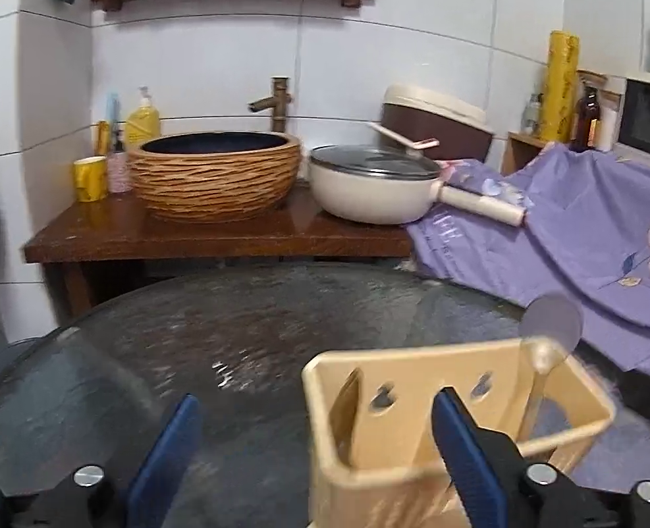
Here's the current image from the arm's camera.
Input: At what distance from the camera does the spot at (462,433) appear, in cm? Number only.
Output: 8.8
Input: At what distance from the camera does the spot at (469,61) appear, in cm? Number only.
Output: 107.3
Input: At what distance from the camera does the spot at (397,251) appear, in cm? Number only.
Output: 77.2
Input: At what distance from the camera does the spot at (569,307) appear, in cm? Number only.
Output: 18.3
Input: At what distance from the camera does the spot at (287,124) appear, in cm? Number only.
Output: 108.4
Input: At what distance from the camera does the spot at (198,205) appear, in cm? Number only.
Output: 72.3
